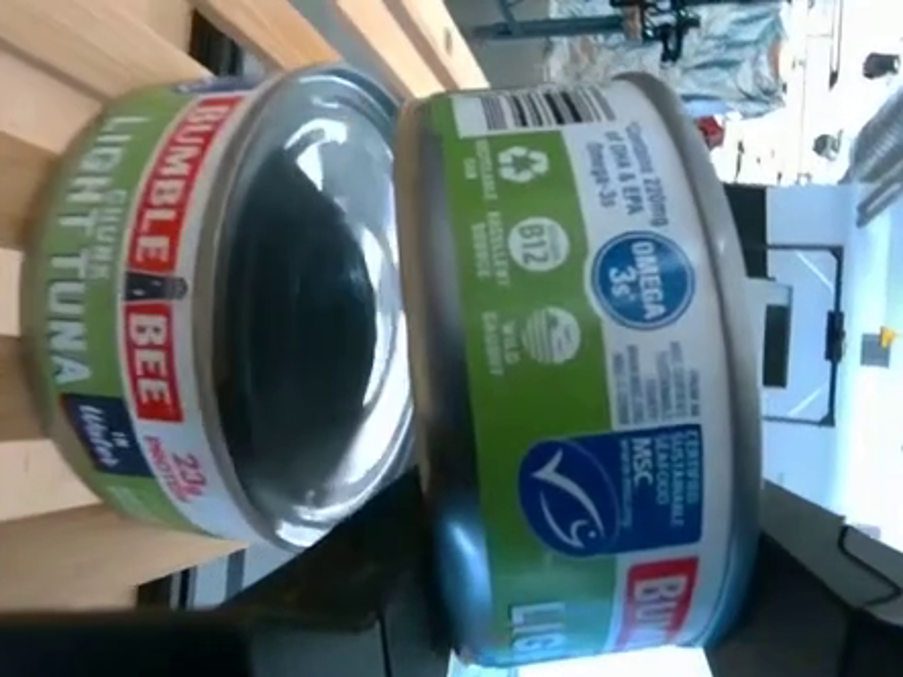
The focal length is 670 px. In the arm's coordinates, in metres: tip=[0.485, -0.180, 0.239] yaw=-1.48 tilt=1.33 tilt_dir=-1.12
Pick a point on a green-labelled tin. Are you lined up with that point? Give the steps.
Green-labelled tin: pixel (217, 329)
Going straight down, the gripper lands at: (334, 465)
Gap right in the picture ≈ -0.028 m
Gap up in the picture ≈ 0.024 m
Picture right, in the arm's axes = (cos(yaw), sin(yaw)) = (cos(-1.48), sin(-1.48)) = (0.091, -0.996)
Picture up, in the arm's axes = (-sin(yaw), cos(yaw)) = (0.996, 0.091)
Move = gap right × picture right + gap up × picture up = -0.028 × (0.091, -0.996) + 0.024 × (0.996, 0.091) = (0.021, 0.030) m
New position = tip + move = (0.485, -0.180) + (0.021, 0.030) = (0.506, -0.150) m
Distance to move = √(0.021² + 0.030²) = 0.037 m
Lined up (within 0.02 m)? 0.037 ≥ 0.02, so no
